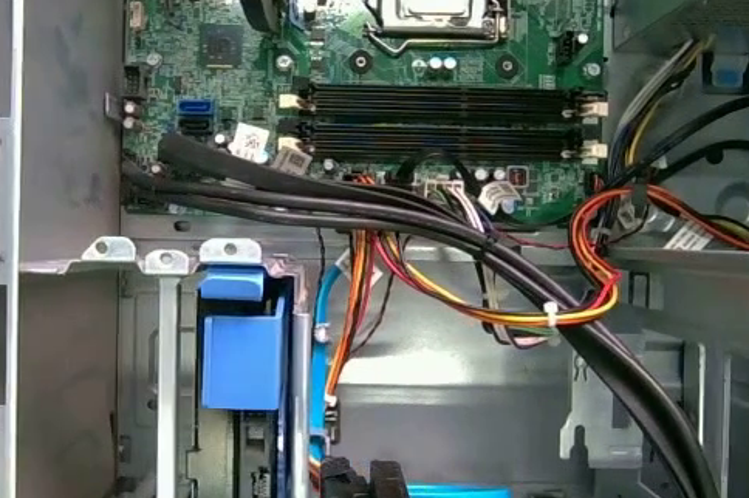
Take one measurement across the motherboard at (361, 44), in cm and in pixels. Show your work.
True size ≈ 24.3 cm
Endpoints: (126, 44), (602, 44)
Size in the image = 602 − 126 = 476 px
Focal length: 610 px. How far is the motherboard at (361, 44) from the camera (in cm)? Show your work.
Depth = focal length × true size ÷ size in the image = 610 × 24.3 ÷ 476 = 31.1 cm
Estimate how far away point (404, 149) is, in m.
0.306
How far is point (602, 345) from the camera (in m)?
0.225
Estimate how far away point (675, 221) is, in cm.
28.2
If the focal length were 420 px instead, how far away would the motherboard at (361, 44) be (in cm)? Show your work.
Depth = focal length × true size ÷ size in the image = 420 × 24.3 ÷ 476 = 21.4 cm
